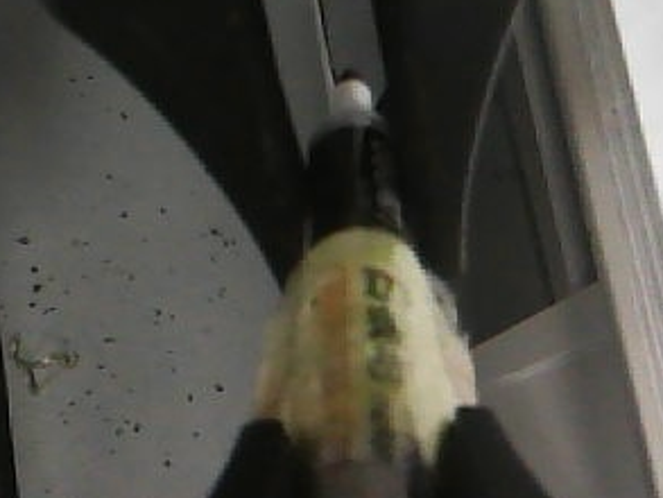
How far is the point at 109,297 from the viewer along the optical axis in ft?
3.55

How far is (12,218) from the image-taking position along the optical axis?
108.6cm

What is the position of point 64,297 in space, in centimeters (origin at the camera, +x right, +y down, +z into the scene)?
(-25.6, 4.6, 107.4)

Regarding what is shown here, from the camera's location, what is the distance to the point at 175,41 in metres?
0.12

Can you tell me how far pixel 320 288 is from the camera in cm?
13.2

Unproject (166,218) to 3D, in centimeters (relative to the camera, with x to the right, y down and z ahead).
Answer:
(-16.5, -3.1, 111.1)

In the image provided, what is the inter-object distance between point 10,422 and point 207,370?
0.603 ft

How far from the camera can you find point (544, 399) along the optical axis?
460 mm

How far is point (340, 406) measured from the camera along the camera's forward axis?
11.2 centimetres

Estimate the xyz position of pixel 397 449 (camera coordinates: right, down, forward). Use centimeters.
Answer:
(0.6, 1.9, 10.6)

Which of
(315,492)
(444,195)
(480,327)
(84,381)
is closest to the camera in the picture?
(315,492)

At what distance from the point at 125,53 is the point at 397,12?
0.102 ft

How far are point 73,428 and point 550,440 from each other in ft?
2.21

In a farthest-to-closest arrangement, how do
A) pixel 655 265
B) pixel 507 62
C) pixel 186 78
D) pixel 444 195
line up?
pixel 507 62
pixel 655 265
pixel 444 195
pixel 186 78

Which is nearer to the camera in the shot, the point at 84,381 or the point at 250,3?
the point at 250,3

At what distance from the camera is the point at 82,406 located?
1.05 meters

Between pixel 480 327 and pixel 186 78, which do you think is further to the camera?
pixel 480 327

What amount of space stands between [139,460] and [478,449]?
3.219 feet

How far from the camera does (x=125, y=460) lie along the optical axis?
3.431ft

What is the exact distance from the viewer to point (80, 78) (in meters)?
1.13

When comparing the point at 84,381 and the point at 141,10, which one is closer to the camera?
the point at 141,10

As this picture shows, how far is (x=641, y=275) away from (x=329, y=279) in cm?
17.1

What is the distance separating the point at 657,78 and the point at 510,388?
22.8cm
